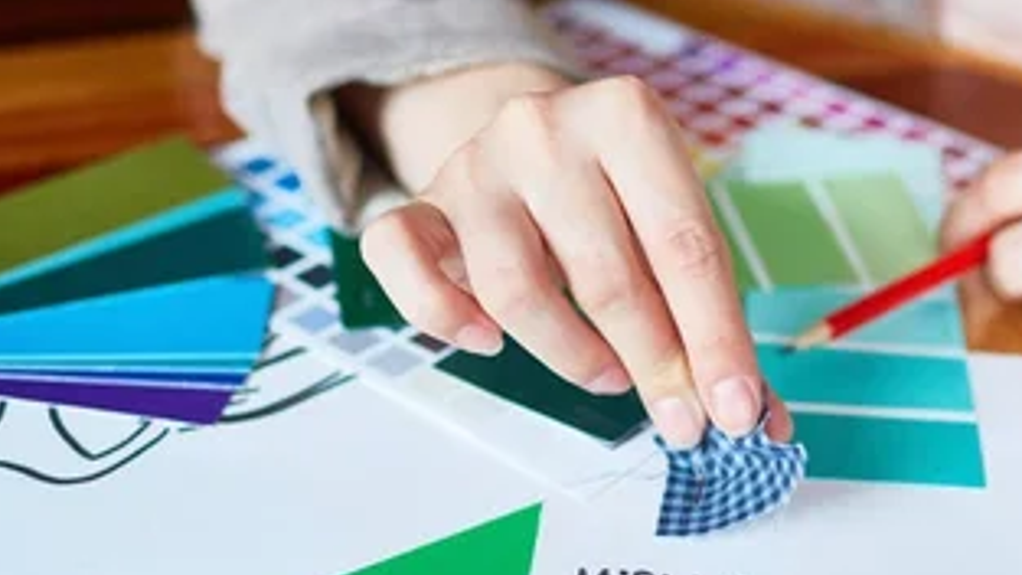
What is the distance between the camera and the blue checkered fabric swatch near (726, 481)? Approximately 549 mm.
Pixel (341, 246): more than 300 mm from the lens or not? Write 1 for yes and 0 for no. 1
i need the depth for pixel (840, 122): Approximately 708 mm.
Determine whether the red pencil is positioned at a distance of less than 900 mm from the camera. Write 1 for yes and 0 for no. 1
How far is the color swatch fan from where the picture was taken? Approximately 606 mm.
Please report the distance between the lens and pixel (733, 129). Approximately 699 mm.
